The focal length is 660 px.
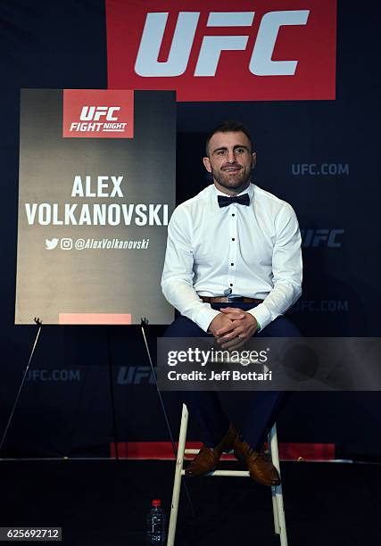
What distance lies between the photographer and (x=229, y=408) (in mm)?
3820

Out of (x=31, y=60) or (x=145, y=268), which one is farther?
(x=31, y=60)

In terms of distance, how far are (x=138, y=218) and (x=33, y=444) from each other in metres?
1.54

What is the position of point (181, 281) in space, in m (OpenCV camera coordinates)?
(-0.04, 0.04, 2.82)

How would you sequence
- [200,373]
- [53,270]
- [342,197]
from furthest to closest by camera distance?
[342,197]
[53,270]
[200,373]

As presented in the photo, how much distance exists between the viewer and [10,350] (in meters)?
3.85

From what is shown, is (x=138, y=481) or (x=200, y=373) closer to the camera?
(x=200, y=373)

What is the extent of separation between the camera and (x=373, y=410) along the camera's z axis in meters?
3.77

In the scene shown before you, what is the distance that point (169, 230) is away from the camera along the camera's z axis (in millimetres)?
2930

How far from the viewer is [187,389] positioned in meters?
2.52

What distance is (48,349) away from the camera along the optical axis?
3840 mm

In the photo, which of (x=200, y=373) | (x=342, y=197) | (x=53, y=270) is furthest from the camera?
(x=342, y=197)

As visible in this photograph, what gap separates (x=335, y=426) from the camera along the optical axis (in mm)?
3770

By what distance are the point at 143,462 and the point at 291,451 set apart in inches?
33.1

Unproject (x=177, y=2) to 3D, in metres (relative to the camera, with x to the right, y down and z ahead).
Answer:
(-0.08, -1.55, 3.81)

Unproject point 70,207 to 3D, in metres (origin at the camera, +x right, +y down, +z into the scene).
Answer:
(-0.58, -0.32, 3.21)

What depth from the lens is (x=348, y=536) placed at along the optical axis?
8.60 ft

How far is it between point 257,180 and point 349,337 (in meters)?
1.05

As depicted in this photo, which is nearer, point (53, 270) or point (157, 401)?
point (53, 270)

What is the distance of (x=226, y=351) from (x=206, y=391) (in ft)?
0.58

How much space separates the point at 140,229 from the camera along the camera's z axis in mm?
3219

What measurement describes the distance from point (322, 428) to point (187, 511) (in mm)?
1165

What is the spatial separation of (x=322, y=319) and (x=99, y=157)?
5.09 ft
